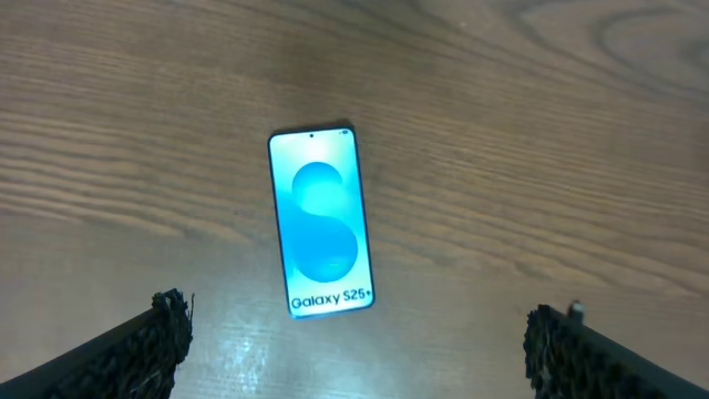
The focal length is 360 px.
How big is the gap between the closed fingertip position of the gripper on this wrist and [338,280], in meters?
0.217

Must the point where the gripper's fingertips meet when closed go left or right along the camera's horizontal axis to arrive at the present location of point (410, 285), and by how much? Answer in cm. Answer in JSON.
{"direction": "right", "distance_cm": 4.9}

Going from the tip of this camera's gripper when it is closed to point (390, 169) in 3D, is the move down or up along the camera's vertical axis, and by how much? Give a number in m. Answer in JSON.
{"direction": "up", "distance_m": 0.061}

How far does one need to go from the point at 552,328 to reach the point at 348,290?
236 mm

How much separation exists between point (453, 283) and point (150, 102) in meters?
0.308

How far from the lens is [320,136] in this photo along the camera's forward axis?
307 mm

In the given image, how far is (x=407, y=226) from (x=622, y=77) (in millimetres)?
267

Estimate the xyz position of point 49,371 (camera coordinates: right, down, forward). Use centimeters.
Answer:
(-5.3, 2.9, 6.1)

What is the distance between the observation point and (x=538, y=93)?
1.130 feet

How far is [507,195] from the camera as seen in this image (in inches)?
13.36

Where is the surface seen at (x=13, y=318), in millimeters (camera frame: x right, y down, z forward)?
(-273, 94, 284)

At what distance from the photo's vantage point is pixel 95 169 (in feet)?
0.959

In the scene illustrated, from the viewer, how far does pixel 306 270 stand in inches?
12.05

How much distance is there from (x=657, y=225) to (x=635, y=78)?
151 millimetres

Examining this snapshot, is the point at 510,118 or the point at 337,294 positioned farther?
the point at 510,118

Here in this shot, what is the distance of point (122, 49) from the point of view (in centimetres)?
29.5

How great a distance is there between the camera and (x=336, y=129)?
30.9 centimetres

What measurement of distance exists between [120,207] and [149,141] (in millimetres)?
60

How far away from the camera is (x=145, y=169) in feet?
0.976

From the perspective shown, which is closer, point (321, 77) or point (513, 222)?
point (321, 77)

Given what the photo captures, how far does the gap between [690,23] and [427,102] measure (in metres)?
0.297

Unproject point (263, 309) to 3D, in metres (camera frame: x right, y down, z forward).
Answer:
(-0.081, 0.095, 0.309)

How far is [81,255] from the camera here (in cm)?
29.0

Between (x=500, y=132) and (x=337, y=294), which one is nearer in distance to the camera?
(x=337, y=294)

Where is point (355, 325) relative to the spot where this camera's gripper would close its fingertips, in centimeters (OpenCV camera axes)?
(-0.1, 7.8, 22.5)
